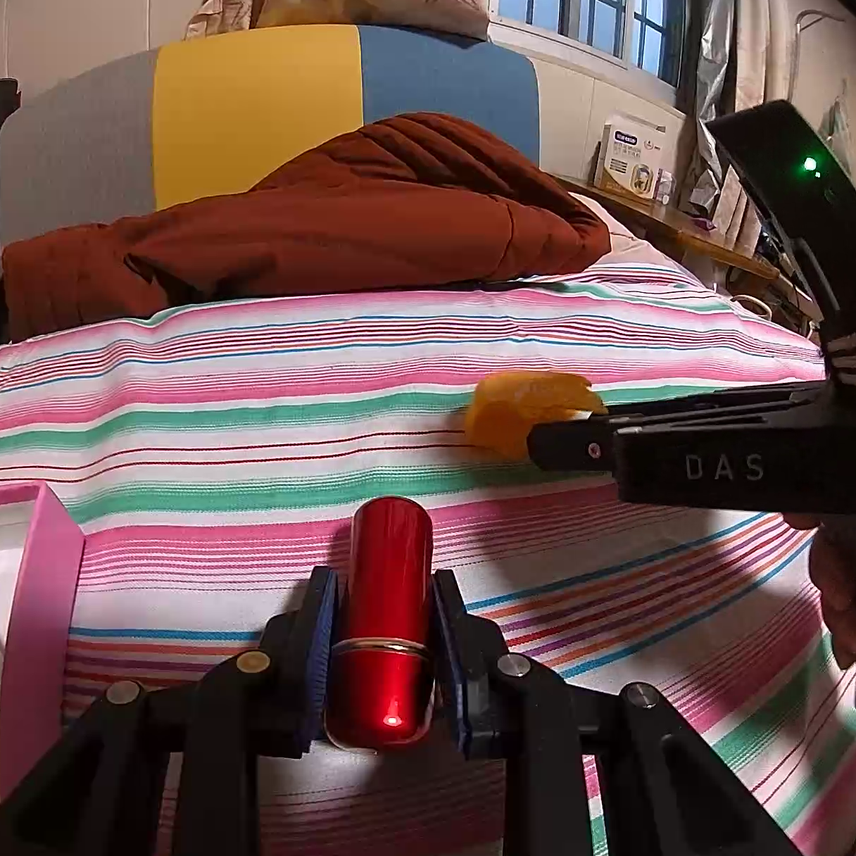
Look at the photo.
So how far away from us is the brown blanket at 409,198 in this picture (metres)?
Answer:
0.257
Any idea how wide the dark red glossy capsule at 381,678 is (metres)?
Answer:
0.022
From this vantage point, how far off is the dark red glossy capsule at 381,678 (metres)?
Answer:
0.086
